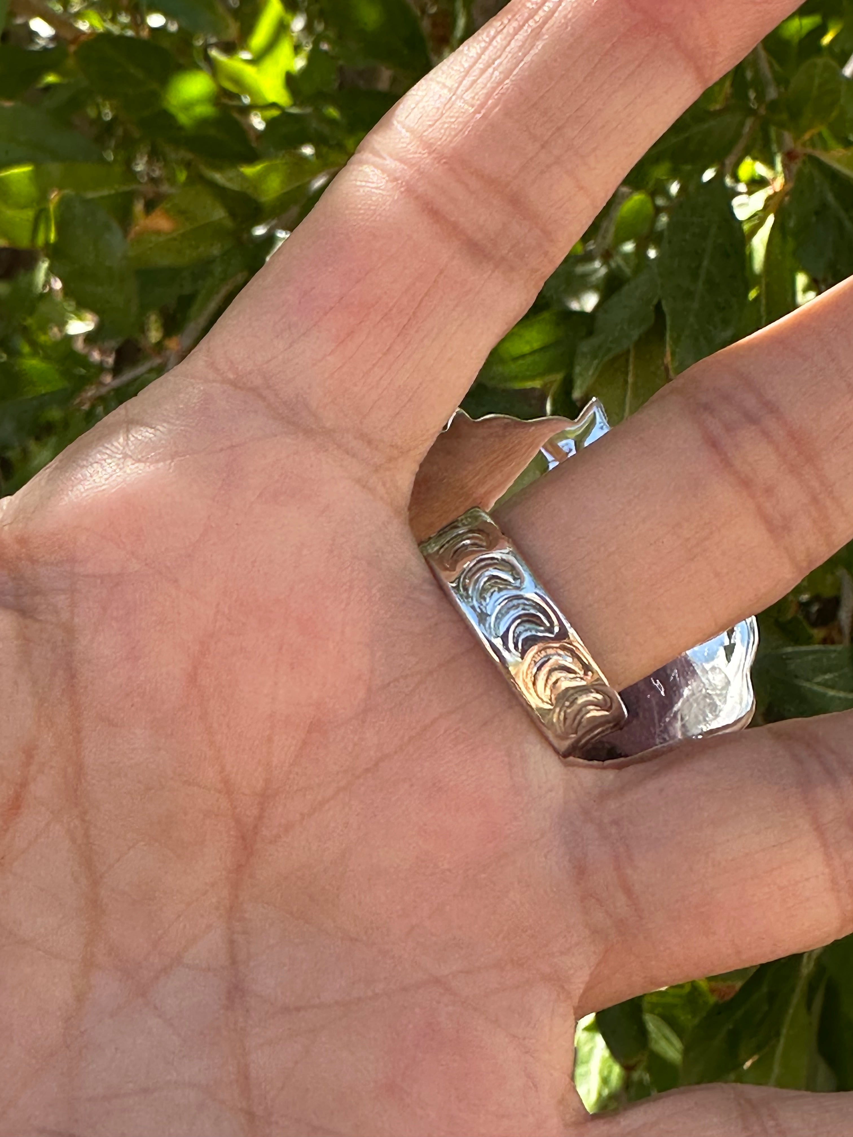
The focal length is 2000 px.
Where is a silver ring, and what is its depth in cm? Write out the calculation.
Position in the image: (650, 699)
Opposite edges: (448, 423), (694, 737)
Size in the image = √((694 - 448)² + (737 - 423)²) = 399 px
Actual size ≈ 3.5 cm
Depth = focal length · actual size / size in the image = 2000 · 3.5 / 399 = 17.5 cm
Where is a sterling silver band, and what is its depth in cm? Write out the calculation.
Position in the image: (523, 633)
Opposite edges: (450, 522), (598, 738)
Size in the image = √((598 - 450)² + (738 - 522)²) = 262 px
Actual size ≈ 2.1 cm
Depth = focal length · actual size / size in the image = 2000 · 2.1 / 262 = 16.0 cm
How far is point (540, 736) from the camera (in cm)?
16.3
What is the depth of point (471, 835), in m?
0.160
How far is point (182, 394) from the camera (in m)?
0.164
